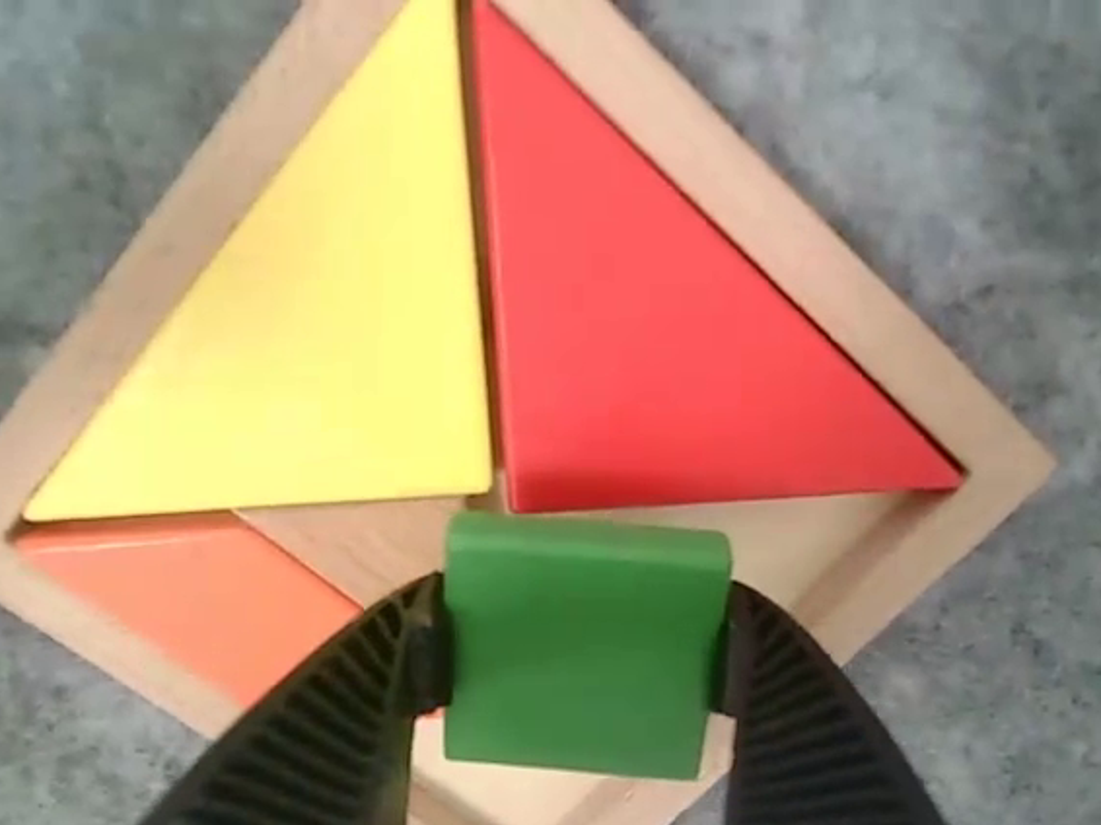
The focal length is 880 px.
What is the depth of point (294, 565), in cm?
13.7
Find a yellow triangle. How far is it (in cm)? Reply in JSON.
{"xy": [300, 372], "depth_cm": 12.6}
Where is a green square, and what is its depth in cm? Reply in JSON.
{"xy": [588, 645], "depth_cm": 11.3}
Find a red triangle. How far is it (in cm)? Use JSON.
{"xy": [648, 331], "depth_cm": 12.5}
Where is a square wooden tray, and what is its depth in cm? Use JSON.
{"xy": [989, 477], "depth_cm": 13.4}
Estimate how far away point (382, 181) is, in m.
0.119
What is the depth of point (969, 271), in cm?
13.2
